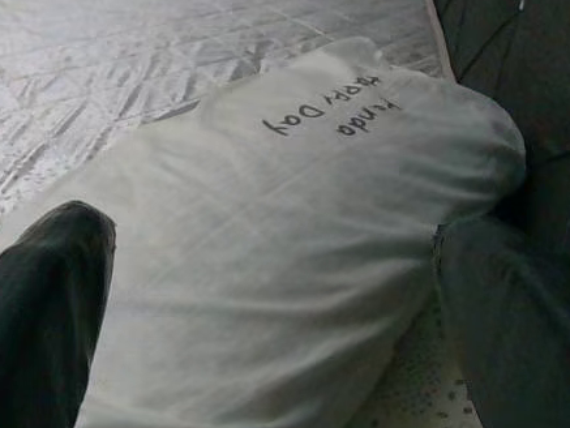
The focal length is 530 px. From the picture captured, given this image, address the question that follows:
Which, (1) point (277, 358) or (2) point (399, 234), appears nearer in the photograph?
(1) point (277, 358)

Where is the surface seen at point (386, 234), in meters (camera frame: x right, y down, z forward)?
(0.074, 0.015, 0.400)

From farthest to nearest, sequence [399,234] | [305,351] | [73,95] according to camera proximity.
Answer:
[73,95] → [399,234] → [305,351]

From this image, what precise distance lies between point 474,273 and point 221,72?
0.79 m

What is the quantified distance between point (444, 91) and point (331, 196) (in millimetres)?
209

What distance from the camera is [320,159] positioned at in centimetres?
41.6

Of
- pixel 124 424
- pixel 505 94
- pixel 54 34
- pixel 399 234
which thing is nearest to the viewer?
pixel 124 424

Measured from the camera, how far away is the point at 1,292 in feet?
0.21

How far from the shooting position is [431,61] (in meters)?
0.89

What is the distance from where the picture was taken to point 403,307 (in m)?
0.40

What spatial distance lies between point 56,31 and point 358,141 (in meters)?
0.70

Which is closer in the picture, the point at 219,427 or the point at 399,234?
the point at 219,427

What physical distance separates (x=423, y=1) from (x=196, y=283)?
3.054ft

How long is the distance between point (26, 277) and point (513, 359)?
0.07 meters

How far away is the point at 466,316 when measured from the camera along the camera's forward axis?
0.09m

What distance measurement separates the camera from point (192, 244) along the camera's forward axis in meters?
0.35

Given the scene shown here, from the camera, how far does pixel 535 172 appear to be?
53.0cm

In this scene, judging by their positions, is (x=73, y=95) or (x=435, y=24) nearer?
(x=73, y=95)

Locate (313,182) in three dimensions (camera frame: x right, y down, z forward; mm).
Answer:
(21, -24, 399)

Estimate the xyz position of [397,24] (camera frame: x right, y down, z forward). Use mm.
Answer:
(204, -348, 993)

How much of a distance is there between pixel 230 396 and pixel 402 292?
0.527 feet

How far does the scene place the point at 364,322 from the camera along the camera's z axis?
364 mm

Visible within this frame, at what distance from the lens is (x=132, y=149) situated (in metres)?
0.44
